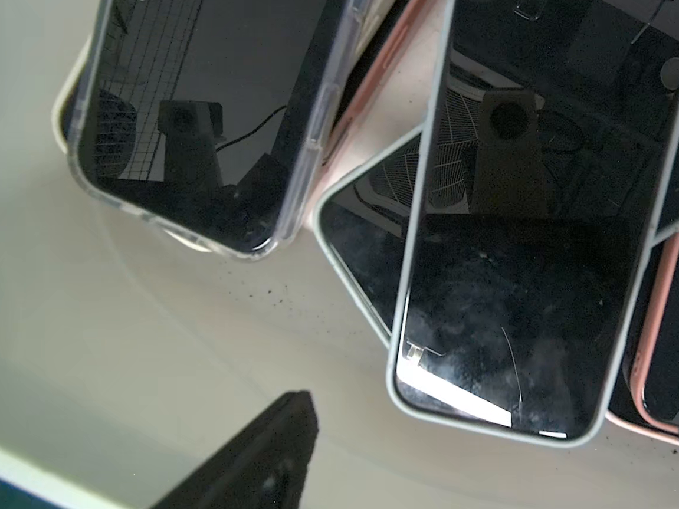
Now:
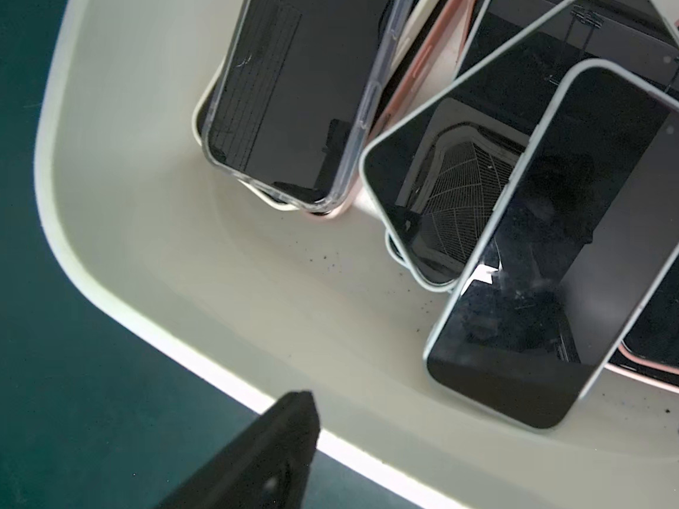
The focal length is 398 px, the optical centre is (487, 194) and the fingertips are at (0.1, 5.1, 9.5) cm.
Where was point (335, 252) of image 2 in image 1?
[282, 284]
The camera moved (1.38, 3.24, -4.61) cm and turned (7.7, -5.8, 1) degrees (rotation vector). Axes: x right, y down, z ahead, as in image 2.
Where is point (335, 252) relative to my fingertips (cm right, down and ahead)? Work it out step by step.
In image 1: (282, 284)
Lens distortion: small
Corrected for the turn = (282, 284) rotated by (-7.7, 5.8, -1) degrees = (326, 340)
Parallax in y = 340 - 252 = 88 px
Pixels from centre = 340 - 194 = 146 px
Depth = (focal length * move down - pixels from centre * move ahead) / parallax = (398 * 3.24 - 146 * (-4.61)) / 88 = (1289.52 - (-673.06)) / 88 = 1962.58 / 88 = 22.3 cm
Right of the camera ~ -8.6 cm
Down from the camera ~ 3.0 cm
Offset = (right, down, depth) - fingertips = (-8.6, 3.0, 22.3) - (0.1, 5.1, 9.5) = (-8.7, -2.1, 12.8) cm
Is that point where the fingertips would close? no
